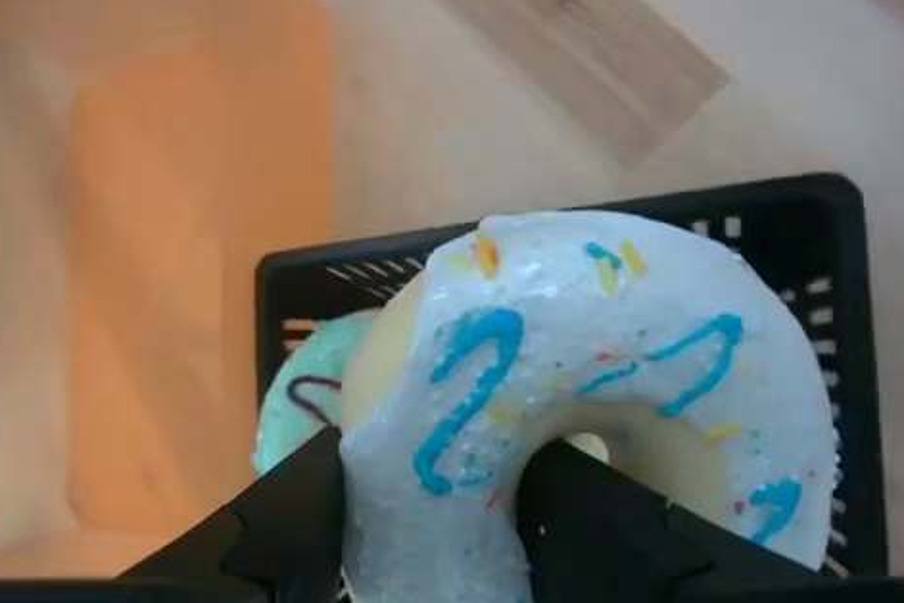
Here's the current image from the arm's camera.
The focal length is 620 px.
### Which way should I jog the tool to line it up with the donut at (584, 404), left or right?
right

